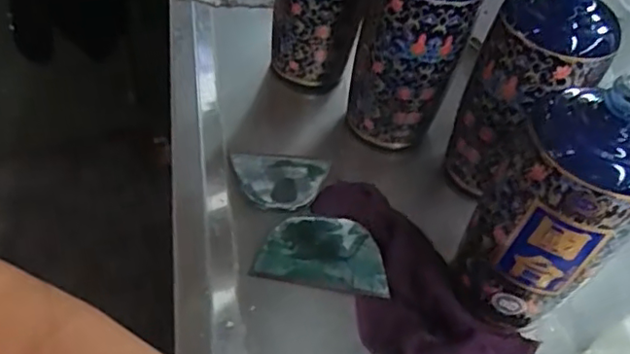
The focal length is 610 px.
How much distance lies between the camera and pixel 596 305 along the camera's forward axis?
0.47 metres

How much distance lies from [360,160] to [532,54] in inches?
7.30

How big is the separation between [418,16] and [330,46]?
118 mm

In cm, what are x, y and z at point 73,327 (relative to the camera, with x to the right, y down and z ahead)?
(-10.6, 6.6, 26.3)

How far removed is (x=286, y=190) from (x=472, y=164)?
0.503ft

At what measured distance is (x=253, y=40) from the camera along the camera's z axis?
26.03 inches

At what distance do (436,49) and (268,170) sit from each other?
160 millimetres

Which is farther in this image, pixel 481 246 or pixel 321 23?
pixel 321 23

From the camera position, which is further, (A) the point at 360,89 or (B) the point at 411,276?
(A) the point at 360,89

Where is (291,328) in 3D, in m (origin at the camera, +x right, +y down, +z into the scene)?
(-0.017, 0.103, 0.416)

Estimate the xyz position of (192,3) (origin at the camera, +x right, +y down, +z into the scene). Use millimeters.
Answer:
(-131, -184, 640)

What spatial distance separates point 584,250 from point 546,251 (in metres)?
0.02

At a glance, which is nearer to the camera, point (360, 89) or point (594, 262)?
point (594, 262)

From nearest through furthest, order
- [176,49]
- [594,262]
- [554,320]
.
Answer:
[594,262] → [554,320] → [176,49]

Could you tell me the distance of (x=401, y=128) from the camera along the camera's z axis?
0.53 meters

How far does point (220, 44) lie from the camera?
0.66 metres

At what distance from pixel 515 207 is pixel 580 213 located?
1.50 inches

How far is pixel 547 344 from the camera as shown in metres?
0.44

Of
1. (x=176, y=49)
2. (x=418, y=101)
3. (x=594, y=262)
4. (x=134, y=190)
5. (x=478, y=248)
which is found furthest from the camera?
(x=134, y=190)

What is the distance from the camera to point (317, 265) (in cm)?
44.2

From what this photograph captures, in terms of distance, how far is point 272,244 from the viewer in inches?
17.55

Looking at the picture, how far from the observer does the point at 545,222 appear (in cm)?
35.4

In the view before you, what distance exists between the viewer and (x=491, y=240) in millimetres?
392
